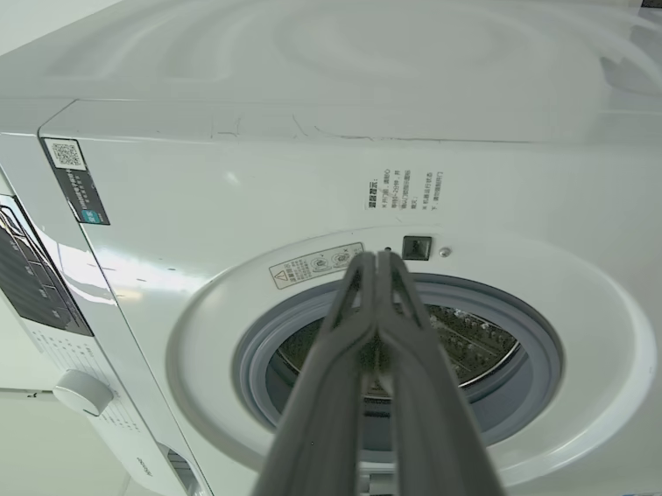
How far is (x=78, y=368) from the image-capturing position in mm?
458

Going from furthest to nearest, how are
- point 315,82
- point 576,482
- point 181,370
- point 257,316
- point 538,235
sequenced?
1. point 576,482
2. point 181,370
3. point 257,316
4. point 315,82
5. point 538,235

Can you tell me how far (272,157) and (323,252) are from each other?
0.10 meters

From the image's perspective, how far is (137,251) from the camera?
0.33 m

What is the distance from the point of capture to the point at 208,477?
59.0 cm

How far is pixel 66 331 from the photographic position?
1.362ft

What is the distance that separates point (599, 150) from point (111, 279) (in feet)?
1.19

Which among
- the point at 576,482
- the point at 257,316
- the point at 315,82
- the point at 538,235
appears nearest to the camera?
the point at 538,235

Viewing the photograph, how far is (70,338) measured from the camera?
1.379 feet

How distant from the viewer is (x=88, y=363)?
1.459 feet

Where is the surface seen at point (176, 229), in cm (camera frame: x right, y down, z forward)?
(-10.8, -1.3, 31.2)

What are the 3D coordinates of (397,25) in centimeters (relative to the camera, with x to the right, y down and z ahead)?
(7.6, -25.7, 48.6)

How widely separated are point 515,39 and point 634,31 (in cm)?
19.2

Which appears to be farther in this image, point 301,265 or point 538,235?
point 301,265

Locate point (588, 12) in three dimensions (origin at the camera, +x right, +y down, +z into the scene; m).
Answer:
(0.379, -0.348, 0.590)

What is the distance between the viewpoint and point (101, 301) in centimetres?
37.4

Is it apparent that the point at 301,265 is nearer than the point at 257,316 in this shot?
Yes

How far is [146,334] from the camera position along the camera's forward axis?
39.6 centimetres

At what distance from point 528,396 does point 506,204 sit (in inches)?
11.12

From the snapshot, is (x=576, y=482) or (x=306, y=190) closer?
(x=306, y=190)

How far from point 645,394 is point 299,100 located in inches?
17.20

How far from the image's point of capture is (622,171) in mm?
255

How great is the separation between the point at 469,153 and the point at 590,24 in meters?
0.43
